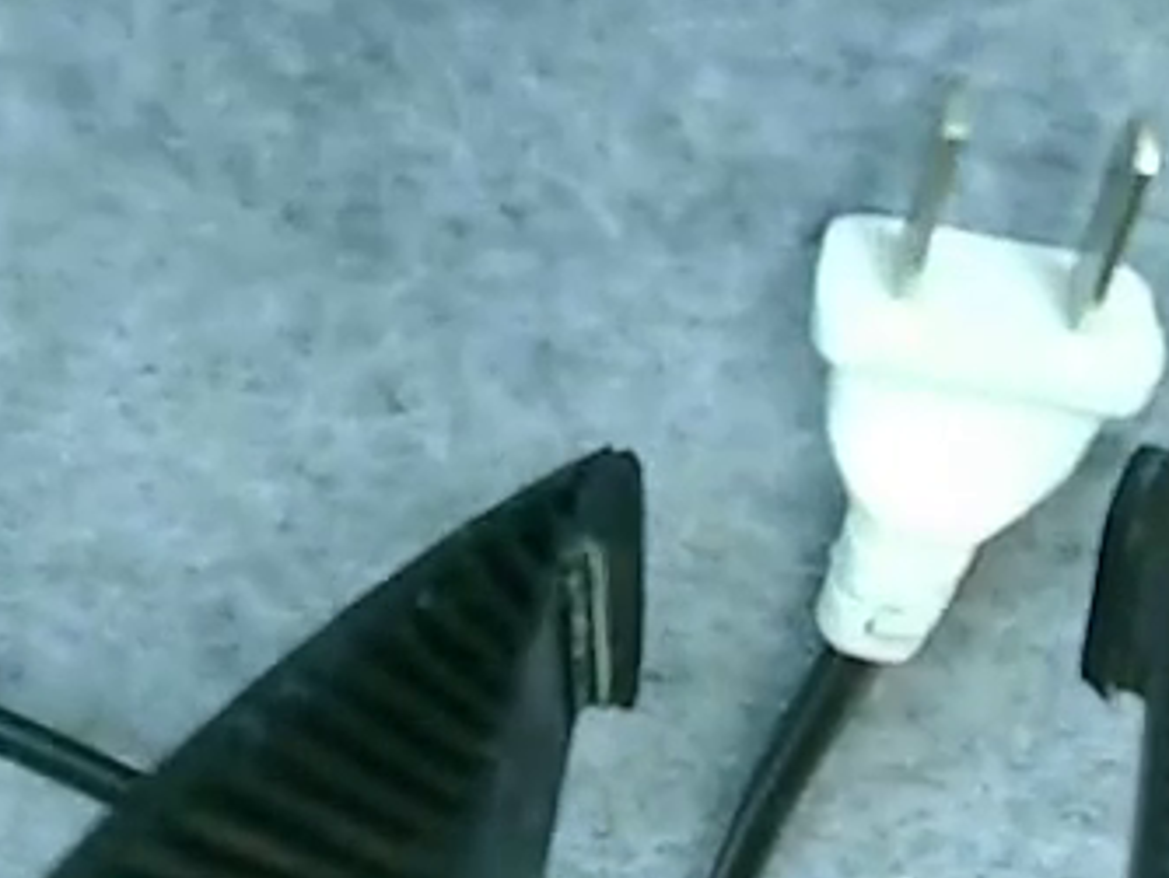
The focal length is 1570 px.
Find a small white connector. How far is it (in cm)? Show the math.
Pixel: (985, 355)
Edge pixels: (831, 377), (1160, 373)
Apparent size = sqrt((1160 - 831)**2 + (377 - 373)**2) = 329 px
Actual size ~ 2.4 cm
Depth = focal length * actual size / apparent size = 1570 * 2.4 / 329 = 11.5 cm
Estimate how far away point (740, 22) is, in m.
0.106
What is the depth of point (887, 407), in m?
0.116
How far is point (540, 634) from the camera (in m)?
0.104
